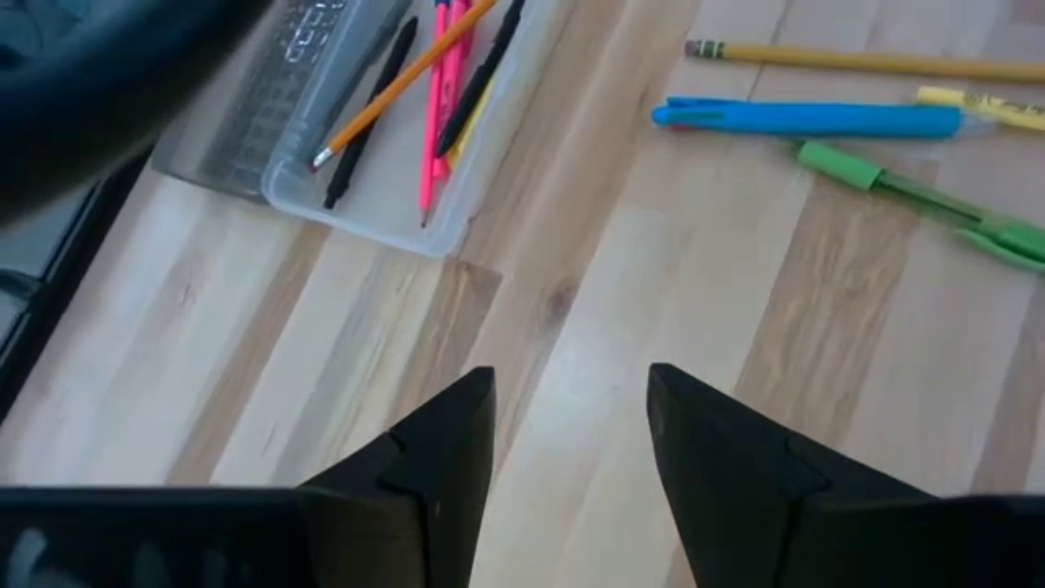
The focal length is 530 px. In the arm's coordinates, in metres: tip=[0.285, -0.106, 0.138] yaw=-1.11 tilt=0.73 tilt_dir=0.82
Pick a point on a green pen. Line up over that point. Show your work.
Green pen: pixel (1000, 234)
Where the gripper would land: (646, 439)
Gap right in the image ~ 0.150 m
Gap up in the image ~ 0.076 m
Image right, in the arm's axes = (cos(yaw), sin(yaw)) = (cos(-1.11), sin(-1.11)) = (0.445, -0.896)
Image up, in the arm's axes = (-sin(yaw), cos(yaw)) = (0.896, 0.445)
Move = gap right * image right + gap up * image up = 0.150 * (0.445, -0.896) + 0.076 * (0.896, 0.445) = (0.135, -0.101) m
Target = tip + move = (0.285, -0.106) + (0.135, -0.101) = (0.420, -0.207) m
Distance to move = sqrt(0.135**2 + (-0.101)**2) = 0.169 m
Lined up already (within 0.02 m)? 0.169 >= 0.02, so no
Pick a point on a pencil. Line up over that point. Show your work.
Pencil: pixel (709, 49)
Where the gripper would land: (646, 439)
Gap right in the image ~ 0.050 m
Gap up in the image ~ 0.202 m
Image right, in the arm's axes = (cos(yaw), sin(yaw)) = (cos(-1.11), sin(-1.11)) = (0.445, -0.896)
Image up, in the arm's axes = (-sin(yaw), cos(yaw)) = (0.896, 0.445)
Move = gap right * image right + gap up * image up = 0.050 * (0.445, -0.896) + 0.202 * (0.896, 0.445) = (0.203, 0.045) m
Target = tip + move = (0.285, -0.106) + (0.203, 0.045) = (0.488, -0.061) m
Distance to move = sqrt(0.203**2 + 0.045**2) = 0.208 m
Lined up already (within 0.02 m)? 0.208 >= 0.02, so no
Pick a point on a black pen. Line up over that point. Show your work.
Black pen: pixel (400, 49)
Where the gripper would land: (646, 439)
Gap right in the image ~ -0.143 m
Gap up in the image ~ 0.256 m
Image right, in the arm's axes = (cos(yaw), sin(yaw)) = (cos(-1.11), sin(-1.11)) = (0.445, -0.896)
Image up, in the arm's axes = (-sin(yaw), cos(yaw)) = (0.896, 0.445)
Move = gap right * image right + gap up * image up = -0.143 * (0.445, -0.896) + 0.256 * (0.896, 0.445) = (0.166, 0.242) m
Target = tip + move = (0.285, -0.106) + (0.166, 0.242) = (0.451, 0.136) m
Distance to move = sqrt(0.166**2 + 0.242**2) = 0.293 m
Lined up already (within 0.02 m)? 0.293 >= 0.02, so no
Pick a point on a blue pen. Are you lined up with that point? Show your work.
Blue pen: pixel (807, 120)
Where the gripper would land: (646, 439)
Gap right in the image ~ 0.088 m
Gap up in the image ~ 0.144 m
Image right, in the arm's axes = (cos(yaw), sin(yaw)) = (cos(-1.11), sin(-1.11)) = (0.445, -0.896)
Image up, in the arm's axes = (-sin(yaw), cos(yaw)) = (0.896, 0.445)
Move = gap right * image right + gap up * image up = 0.088 * (0.445, -0.896) + 0.144 * (0.896, 0.445) = (0.168, -0.015) m
Target = tip + move = (0.285, -0.106) + (0.168, -0.015) = (0.453, -0.121) m
Distance to move = sqrt(0.168**2 + (-0.015)**2) = 0.169 m
Lined up (within 0.02 m)? 0.169 >= 0.02, so no
